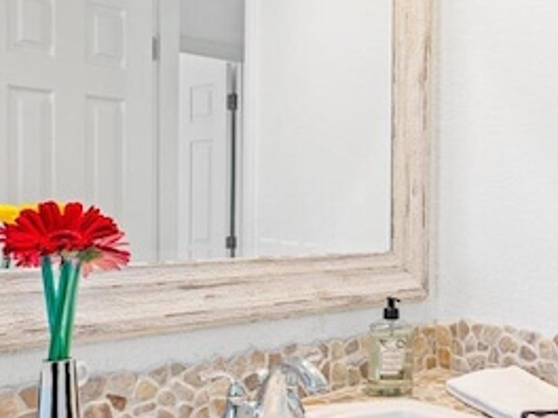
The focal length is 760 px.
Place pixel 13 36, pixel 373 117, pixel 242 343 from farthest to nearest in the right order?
pixel 373 117
pixel 242 343
pixel 13 36

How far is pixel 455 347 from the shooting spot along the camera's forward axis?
1644 mm

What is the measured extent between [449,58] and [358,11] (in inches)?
9.8

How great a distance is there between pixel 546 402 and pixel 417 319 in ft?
1.42

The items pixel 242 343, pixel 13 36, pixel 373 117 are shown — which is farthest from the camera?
pixel 373 117

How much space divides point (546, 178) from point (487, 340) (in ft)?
1.21

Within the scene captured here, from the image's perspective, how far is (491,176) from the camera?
160 cm

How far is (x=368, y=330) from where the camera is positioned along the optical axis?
152 centimetres

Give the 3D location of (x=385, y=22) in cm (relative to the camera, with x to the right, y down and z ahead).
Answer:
(23, -40, 162)

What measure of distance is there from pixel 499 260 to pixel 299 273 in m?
0.45

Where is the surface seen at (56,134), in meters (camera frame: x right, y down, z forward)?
(-0.32, -0.11, 1.16)

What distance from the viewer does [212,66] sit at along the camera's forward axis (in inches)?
54.1

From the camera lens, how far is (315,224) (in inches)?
59.3

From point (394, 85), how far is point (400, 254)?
1.20ft

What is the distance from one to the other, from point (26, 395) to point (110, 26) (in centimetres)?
57

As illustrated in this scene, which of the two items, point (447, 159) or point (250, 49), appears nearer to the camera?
point (250, 49)

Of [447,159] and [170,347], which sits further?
[447,159]

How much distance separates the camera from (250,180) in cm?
142

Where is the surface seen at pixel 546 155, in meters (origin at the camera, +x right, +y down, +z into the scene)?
(0.55, -0.11, 1.50)

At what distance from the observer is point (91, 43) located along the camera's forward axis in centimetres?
121

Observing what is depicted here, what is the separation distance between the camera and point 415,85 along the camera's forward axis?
1.64 metres

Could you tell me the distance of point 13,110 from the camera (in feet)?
3.67
